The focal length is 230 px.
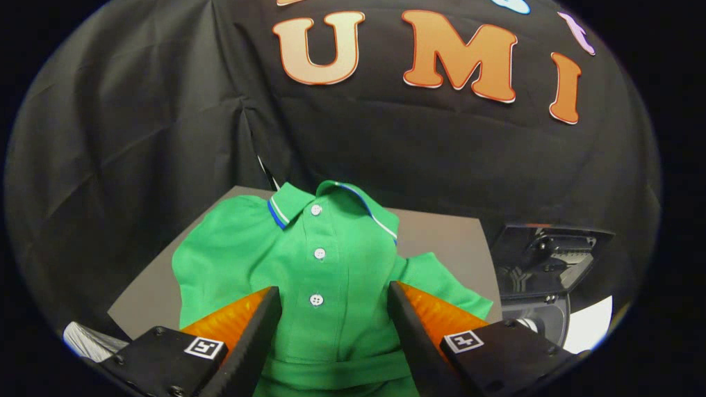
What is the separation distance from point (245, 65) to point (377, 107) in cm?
57.8

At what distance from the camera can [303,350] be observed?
0.381 ft

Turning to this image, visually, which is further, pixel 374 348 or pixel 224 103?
pixel 224 103

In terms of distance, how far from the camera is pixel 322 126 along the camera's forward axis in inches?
33.53

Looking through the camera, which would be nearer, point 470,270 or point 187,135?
point 470,270

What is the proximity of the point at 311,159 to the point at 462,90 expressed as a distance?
2.277 ft

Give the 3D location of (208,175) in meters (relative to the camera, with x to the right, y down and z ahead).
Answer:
(-0.544, -0.102, 0.738)

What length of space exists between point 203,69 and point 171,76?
139 millimetres

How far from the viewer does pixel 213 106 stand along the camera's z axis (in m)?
0.666

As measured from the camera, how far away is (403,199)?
951 millimetres

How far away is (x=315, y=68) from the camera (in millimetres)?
690

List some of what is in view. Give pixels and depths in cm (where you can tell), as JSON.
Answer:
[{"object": "grey table", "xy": [438, 240], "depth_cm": 27.2}, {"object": "raised lid", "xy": [549, 252]}, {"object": "green polo shirt", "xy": [306, 267]}]

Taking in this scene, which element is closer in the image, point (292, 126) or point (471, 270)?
point (471, 270)

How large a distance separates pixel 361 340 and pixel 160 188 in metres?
0.783

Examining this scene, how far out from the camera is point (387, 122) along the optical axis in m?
0.767

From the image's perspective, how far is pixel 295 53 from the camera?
65.7 cm

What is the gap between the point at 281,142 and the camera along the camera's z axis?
0.976 m

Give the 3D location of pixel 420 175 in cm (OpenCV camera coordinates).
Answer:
(26.6, -10.2, 86.0)
